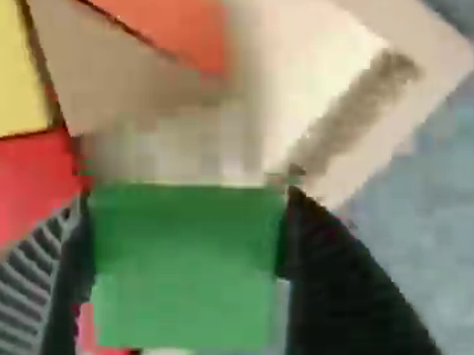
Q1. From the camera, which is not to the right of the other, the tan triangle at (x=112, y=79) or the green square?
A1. the tan triangle

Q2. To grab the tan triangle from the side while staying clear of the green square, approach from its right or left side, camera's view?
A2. left

